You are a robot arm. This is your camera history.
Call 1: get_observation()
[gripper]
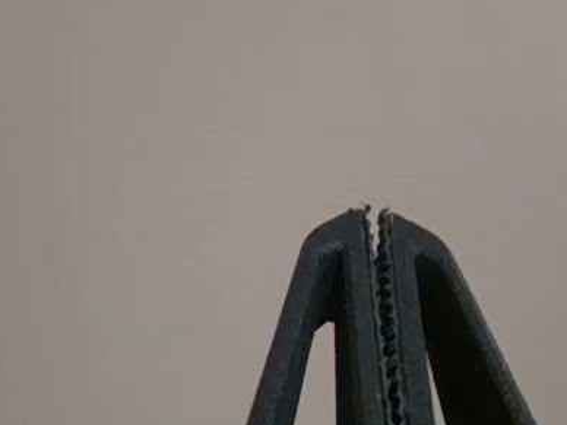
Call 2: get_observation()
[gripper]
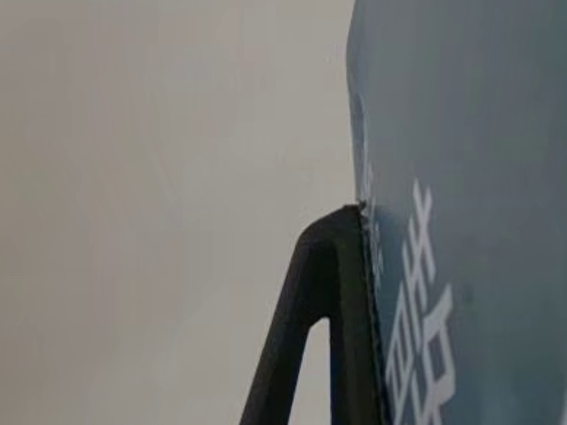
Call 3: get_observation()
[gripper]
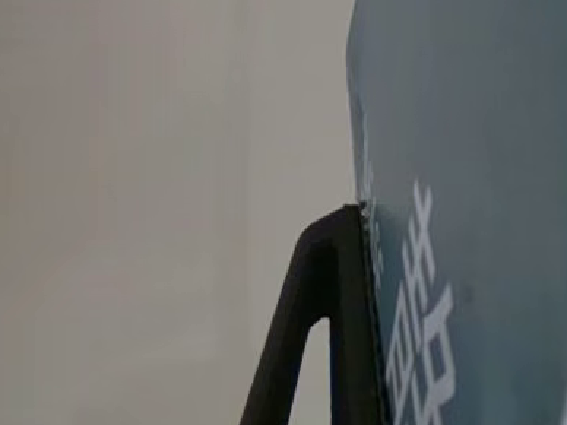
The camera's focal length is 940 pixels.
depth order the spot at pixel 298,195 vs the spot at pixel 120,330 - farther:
spot at pixel 120,330
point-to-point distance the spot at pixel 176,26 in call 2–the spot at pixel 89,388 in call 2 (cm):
20.3
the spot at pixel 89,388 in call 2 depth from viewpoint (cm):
42.2
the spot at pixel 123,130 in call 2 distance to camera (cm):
31.2
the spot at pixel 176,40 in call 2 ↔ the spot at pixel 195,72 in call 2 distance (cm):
1.1
